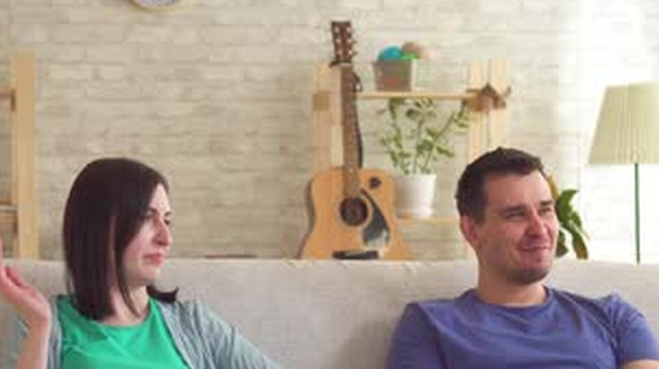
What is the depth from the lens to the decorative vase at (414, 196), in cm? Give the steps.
Opposite edges: (416, 173), (416, 219)
True size across the view ~ 16.7 cm
Apparent size = 219 - 173 = 46 px
Focal length ~ 1660 px
Distance from the camera = focal length * true size / apparent size = 1660 * 16.7 / 46 = 602.7 cm
